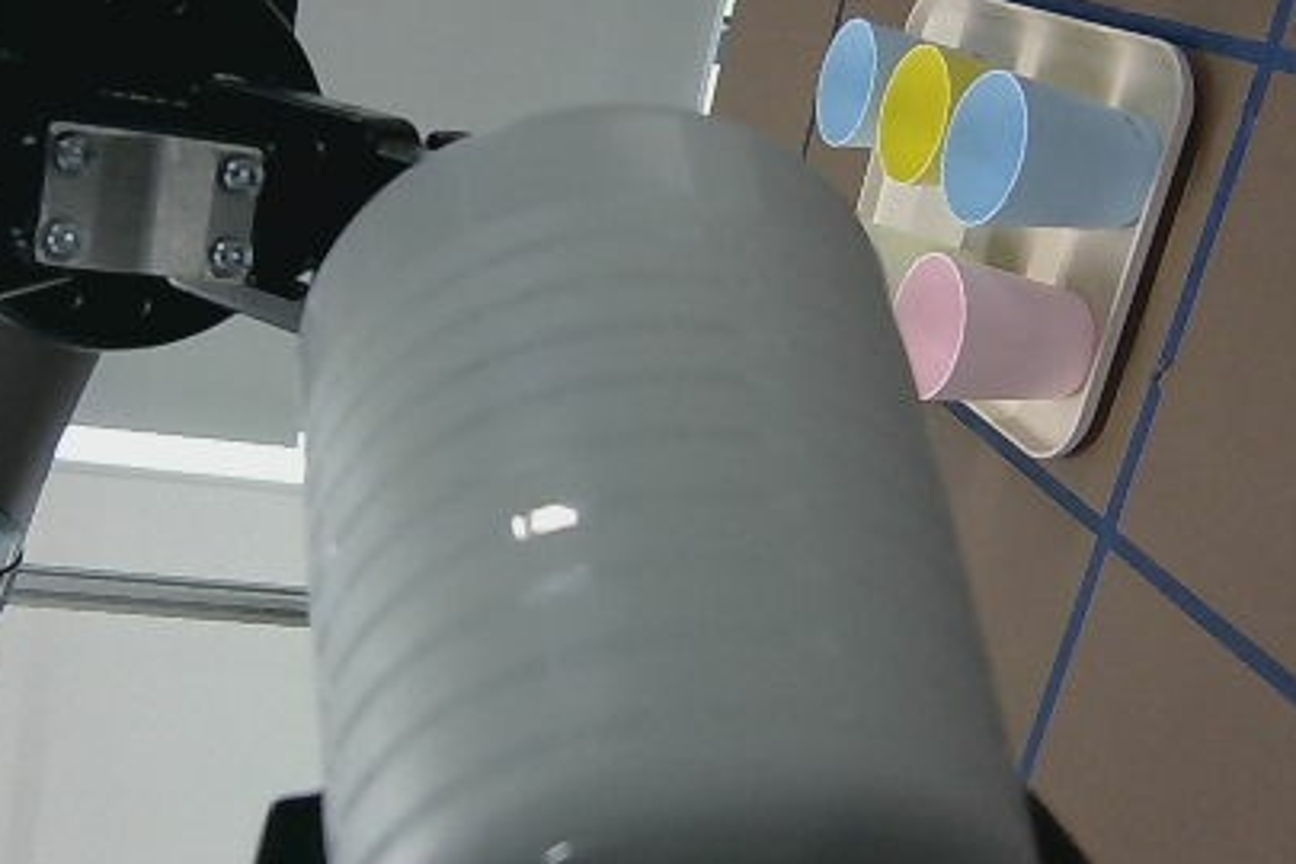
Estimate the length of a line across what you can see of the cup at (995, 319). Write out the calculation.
Physical size ≈ 6.4 cm
Opposite edges: (995, 270), (995, 398)
Size in the image = 398 - 270 = 128 px
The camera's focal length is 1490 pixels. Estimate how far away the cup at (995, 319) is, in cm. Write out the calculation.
Distance from the camera = focal length · physical size / size in the image = 1490 · 6.4 / 128 = 74.5 cm
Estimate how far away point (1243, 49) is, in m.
0.682
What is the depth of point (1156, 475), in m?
0.705
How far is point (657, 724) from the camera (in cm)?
10.9
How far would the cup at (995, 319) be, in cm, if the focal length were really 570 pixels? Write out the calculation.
Distance from the camera = focal length · physical size / size in the image = 570 · 6.4 / 128 = 28.5 cm
